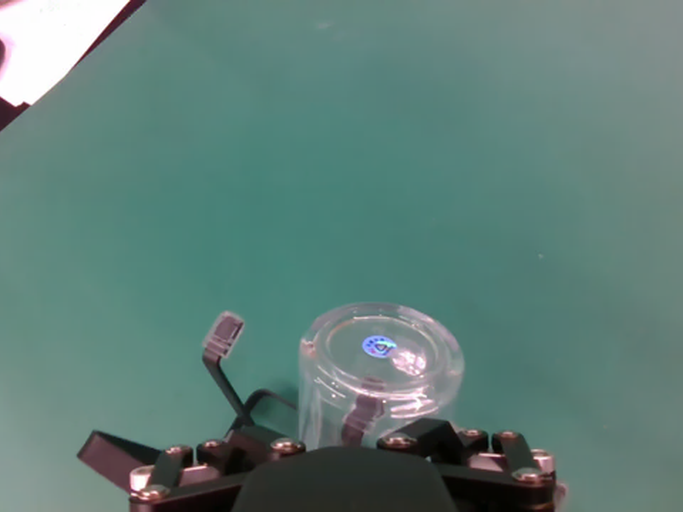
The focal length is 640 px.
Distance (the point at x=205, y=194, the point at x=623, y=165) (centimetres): 30.5
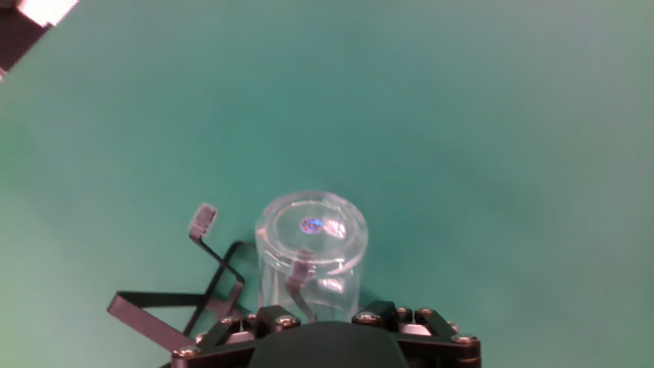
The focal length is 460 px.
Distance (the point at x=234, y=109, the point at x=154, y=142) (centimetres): 8.9
